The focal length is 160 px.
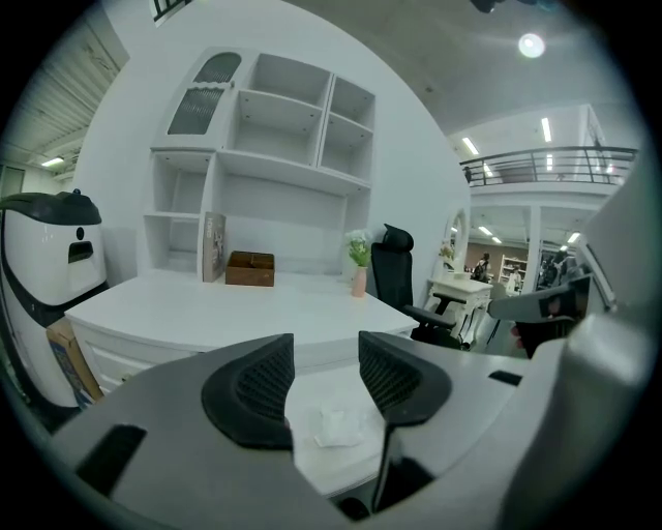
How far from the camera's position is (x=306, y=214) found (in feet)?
2.73

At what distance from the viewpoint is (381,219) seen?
102.6 centimetres

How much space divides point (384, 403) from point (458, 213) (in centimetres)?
216.1

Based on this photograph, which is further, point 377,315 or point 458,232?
point 458,232

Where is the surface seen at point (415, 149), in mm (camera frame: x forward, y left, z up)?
(1056, -731, 956)

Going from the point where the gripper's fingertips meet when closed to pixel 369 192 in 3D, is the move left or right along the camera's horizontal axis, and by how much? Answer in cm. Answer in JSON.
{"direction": "right", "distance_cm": 18.9}

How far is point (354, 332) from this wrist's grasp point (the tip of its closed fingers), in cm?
27.9

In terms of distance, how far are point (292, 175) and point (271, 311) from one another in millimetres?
581

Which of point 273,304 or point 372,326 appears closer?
point 372,326

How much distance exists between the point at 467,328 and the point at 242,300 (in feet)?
9.60

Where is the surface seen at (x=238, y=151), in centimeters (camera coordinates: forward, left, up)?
(45.4, 33.3, 40.5)

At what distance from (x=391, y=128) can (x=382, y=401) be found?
1.46 m

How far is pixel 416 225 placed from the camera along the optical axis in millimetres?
1185

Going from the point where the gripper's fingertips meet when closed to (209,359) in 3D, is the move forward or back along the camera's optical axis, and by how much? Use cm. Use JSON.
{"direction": "back", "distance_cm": 5.6}

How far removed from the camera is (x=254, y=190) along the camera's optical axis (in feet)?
2.30

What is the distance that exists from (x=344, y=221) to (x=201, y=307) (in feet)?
2.66

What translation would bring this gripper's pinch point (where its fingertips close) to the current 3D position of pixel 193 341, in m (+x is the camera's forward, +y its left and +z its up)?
(0.105, 0.257, -0.093)

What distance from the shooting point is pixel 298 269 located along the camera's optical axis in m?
0.87

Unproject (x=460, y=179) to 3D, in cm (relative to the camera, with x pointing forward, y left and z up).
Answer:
(147.8, -165.3, 103.6)

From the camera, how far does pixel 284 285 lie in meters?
0.64

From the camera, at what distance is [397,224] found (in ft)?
3.59

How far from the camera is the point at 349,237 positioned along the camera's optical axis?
23.70 inches

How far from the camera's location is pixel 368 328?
1.255 feet

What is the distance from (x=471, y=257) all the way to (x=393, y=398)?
14.427 feet

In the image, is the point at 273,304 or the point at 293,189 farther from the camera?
the point at 293,189

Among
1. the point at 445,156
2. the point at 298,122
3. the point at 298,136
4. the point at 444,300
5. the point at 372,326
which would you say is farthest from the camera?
the point at 445,156

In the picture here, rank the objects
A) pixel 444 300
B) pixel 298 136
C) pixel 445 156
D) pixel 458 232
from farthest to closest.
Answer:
pixel 458 232 > pixel 445 156 > pixel 444 300 > pixel 298 136
